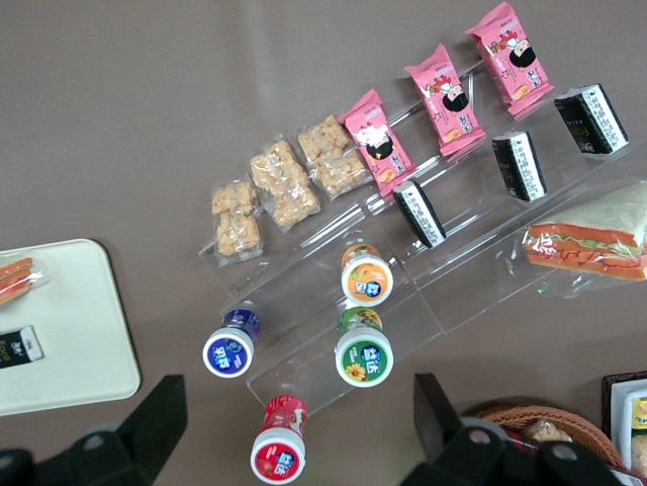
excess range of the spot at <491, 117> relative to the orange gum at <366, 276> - 122 mm
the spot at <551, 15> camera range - 516 mm
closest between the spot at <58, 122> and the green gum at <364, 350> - The green gum at <364, 350>
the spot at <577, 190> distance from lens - 432 mm
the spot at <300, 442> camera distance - 400 mm
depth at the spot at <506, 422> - 585 mm
